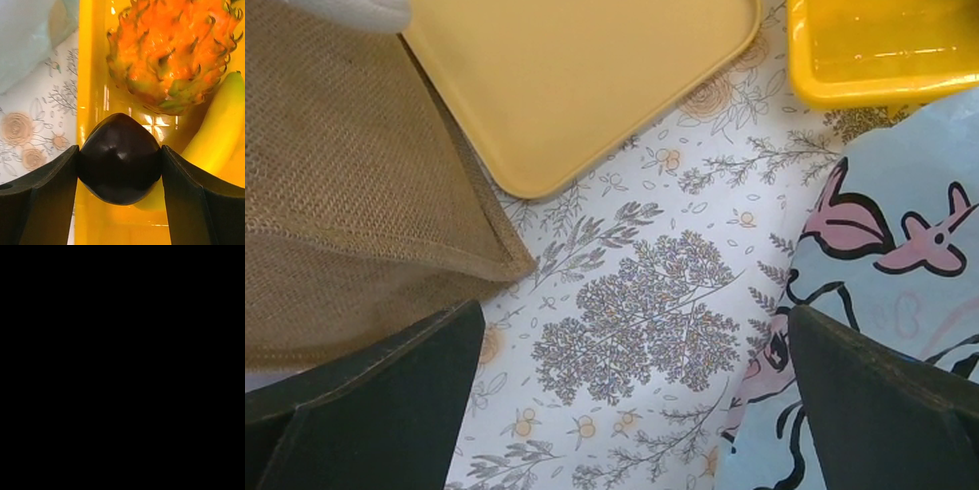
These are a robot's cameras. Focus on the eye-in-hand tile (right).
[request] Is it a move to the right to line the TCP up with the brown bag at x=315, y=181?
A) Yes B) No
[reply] B)
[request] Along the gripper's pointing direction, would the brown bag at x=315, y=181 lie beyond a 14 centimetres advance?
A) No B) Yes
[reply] A)
